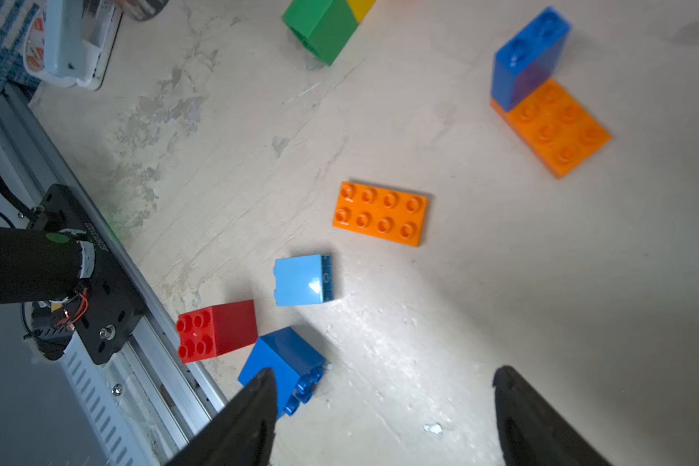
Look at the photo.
- Would turning the camera right swing it away from or toward the red brick at [217, 331]?
- Away from
- With pixel x increasing to the right, is the red brick at [217, 331]'s x-coordinate minus the image centre's x negative or positive?
- Negative
- To fix the centring error on the orange plate at [548, 111], should the camera be rotated left or right?
- Right
